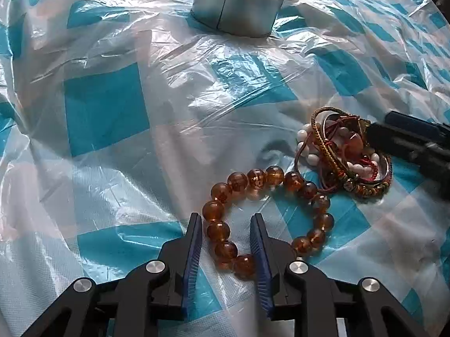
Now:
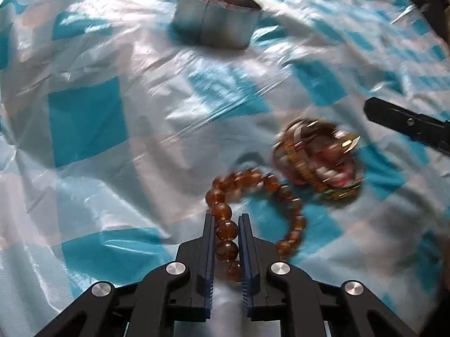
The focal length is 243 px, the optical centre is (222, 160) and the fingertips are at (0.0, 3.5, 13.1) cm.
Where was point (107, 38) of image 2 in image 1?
[125, 25]
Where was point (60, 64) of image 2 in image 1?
[76, 51]
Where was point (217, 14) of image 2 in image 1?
[238, 2]
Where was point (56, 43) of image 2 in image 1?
[72, 31]
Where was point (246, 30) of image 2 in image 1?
[268, 18]
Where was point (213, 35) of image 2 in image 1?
[234, 23]
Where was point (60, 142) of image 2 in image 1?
[76, 131]
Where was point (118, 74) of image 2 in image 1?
[138, 60]
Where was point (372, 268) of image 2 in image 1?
[398, 262]
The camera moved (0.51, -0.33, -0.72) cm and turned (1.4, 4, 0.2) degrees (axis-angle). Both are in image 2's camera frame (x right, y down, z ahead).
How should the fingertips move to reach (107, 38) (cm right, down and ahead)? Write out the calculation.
Match in image 1: (125, 25)
Lens distortion: too large to triangulate
Estimated depth ≈ 17.2 cm
Right of the camera ≈ -9.9 cm
Down from the camera ≈ -10.5 cm
From the fingertips = (right, down, depth) − fingertips = (-9.9, -10.5, 17.2) − (0.0, 3.5, 13.1) = (-9.9, -14.0, 4.1) cm
Between the fingers? no
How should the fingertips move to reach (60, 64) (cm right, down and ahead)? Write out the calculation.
Match in image 1: (76, 51)
Lens distortion: large, but it has little effect on this depth
Without the rotation = (76, 51) rotated by (-1.4, -4, -0.2) degrees = (53, 54)
Parallax in y = 54 − 64 = -10 px
Pixels from centre = 54 − 160 = -106 px
Depth = (focal length × move down − pixels from centre × move ahead) ÷ parallax = (243 × (-0.33) − (-106) × (-0.72)) ÷ (-10) = (-80.19 − 76.32) ÷ (-10) = -156.51 ÷ (-10) = 15.7 cm
Right of the camera ≈ -13.6 cm
Down from the camera ≈ -8.1 cm
From the fingertips = (right, down, depth) − fingertips = (-13.6, -8.1, 15.7) − (0.0, 3.5, 13.1) = (-13.6, -11.6, 2.6) cm
Between the fingers? no
